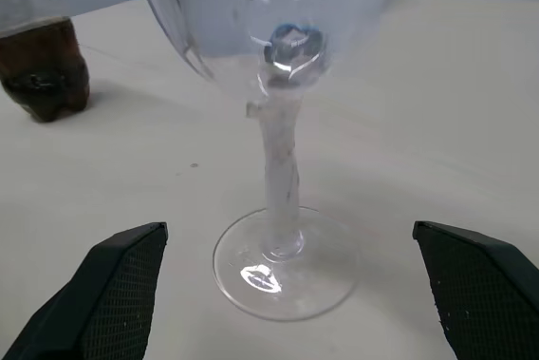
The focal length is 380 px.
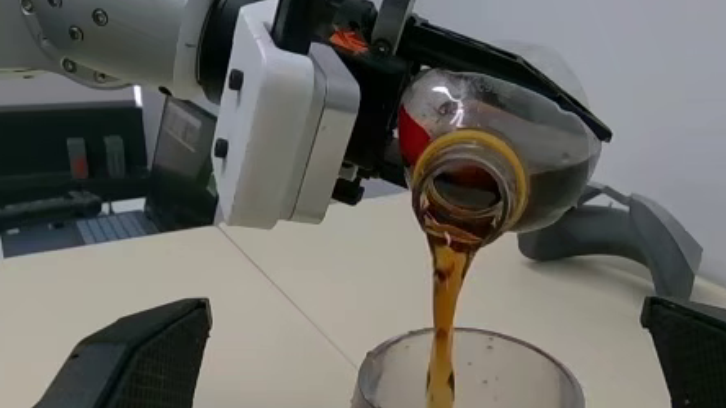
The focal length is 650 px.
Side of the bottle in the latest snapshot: right.
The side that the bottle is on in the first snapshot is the left.
